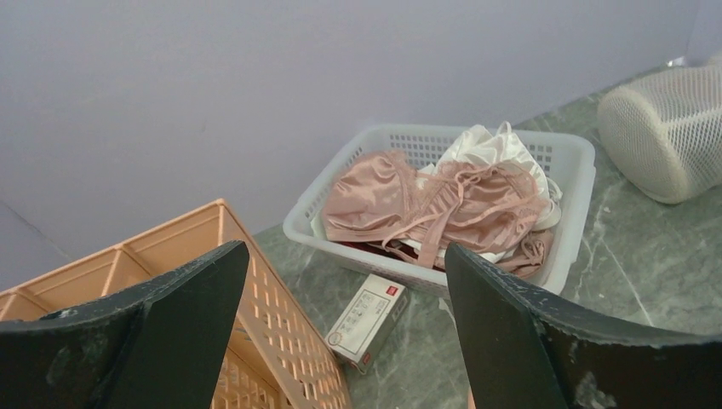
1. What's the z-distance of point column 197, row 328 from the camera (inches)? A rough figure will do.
approximately 4 in
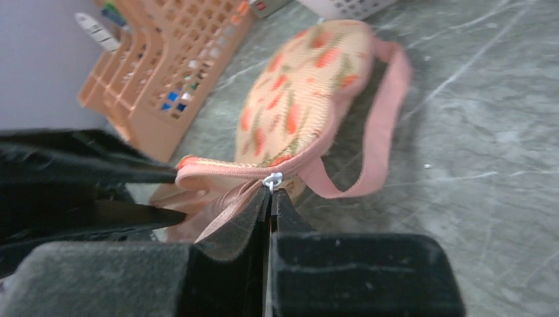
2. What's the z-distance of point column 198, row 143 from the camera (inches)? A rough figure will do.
approximately 17 in
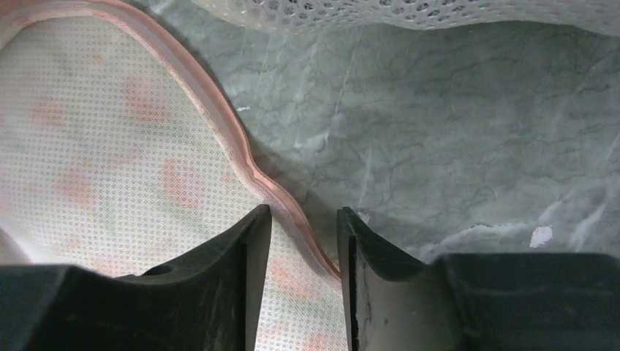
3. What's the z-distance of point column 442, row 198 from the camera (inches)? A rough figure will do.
approximately 6 in
